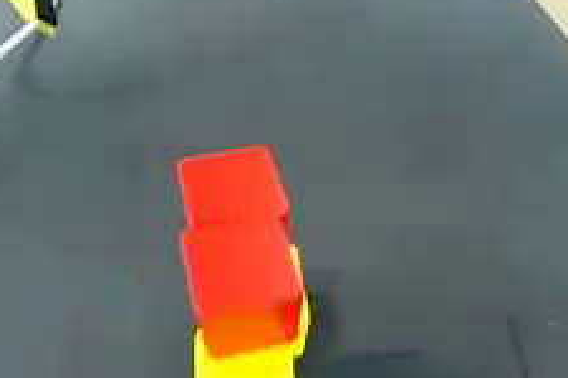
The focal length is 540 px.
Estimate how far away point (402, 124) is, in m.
0.358
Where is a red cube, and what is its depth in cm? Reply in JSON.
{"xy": [246, 291], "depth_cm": 14.5}
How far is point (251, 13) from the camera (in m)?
0.443
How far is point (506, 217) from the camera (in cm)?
31.1
